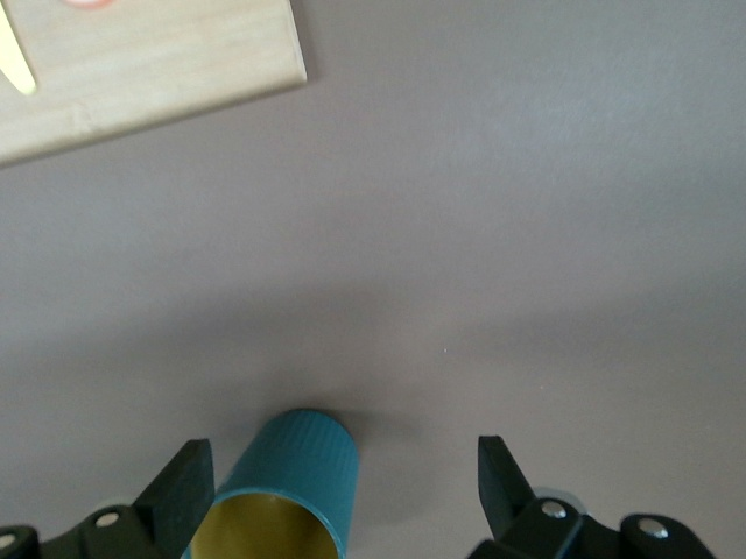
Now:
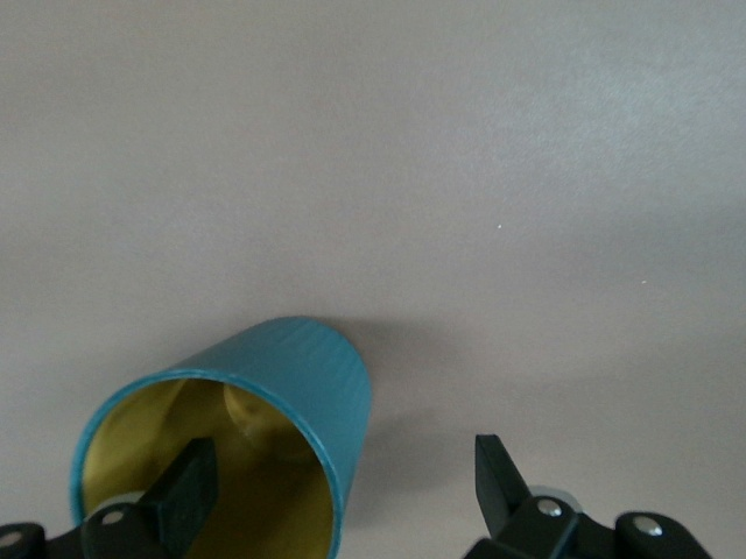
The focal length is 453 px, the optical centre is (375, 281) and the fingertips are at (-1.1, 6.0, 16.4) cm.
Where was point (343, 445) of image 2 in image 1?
[340, 507]
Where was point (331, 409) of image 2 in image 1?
[328, 484]
